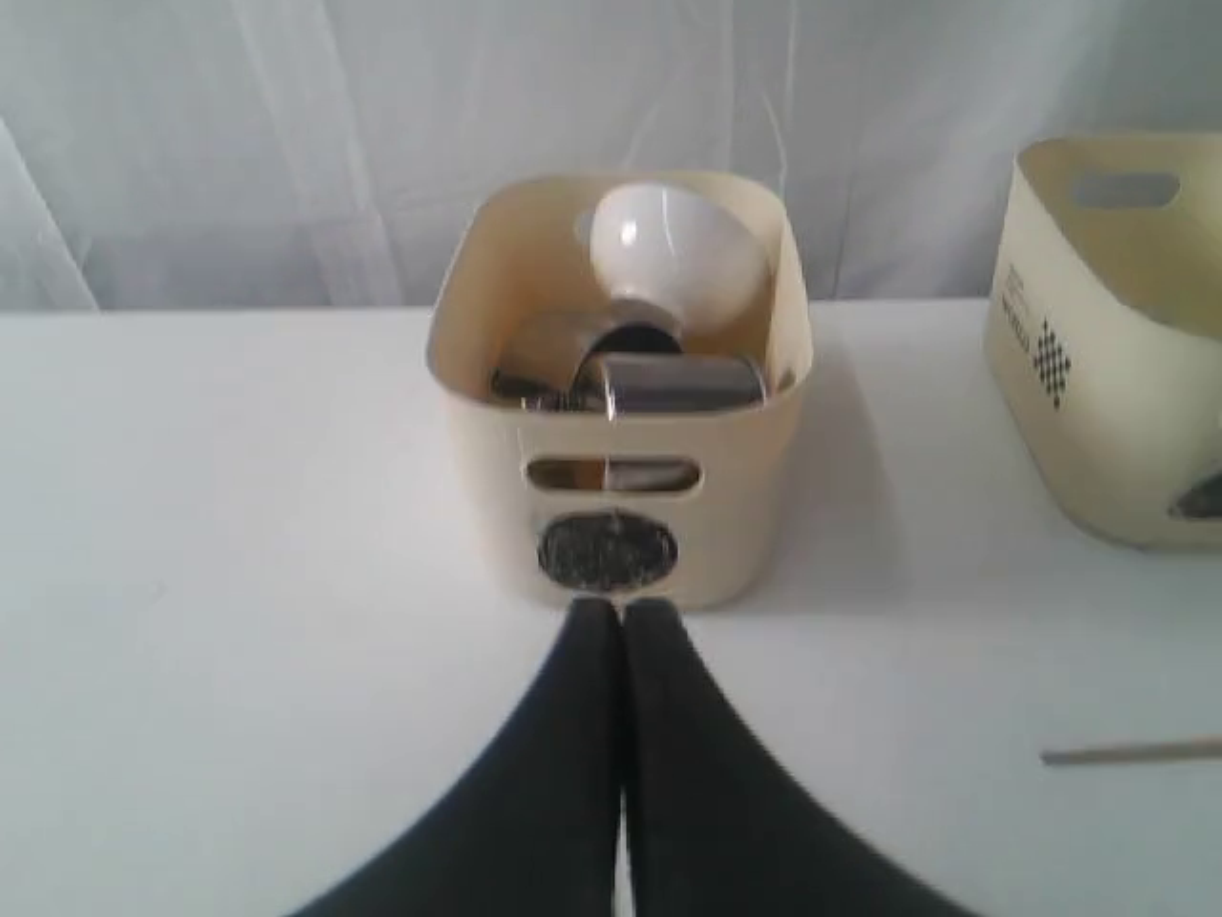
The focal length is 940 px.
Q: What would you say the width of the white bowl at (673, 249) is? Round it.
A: Just about 6 centimetres.
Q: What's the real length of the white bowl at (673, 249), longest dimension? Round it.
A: Probably 10 centimetres.
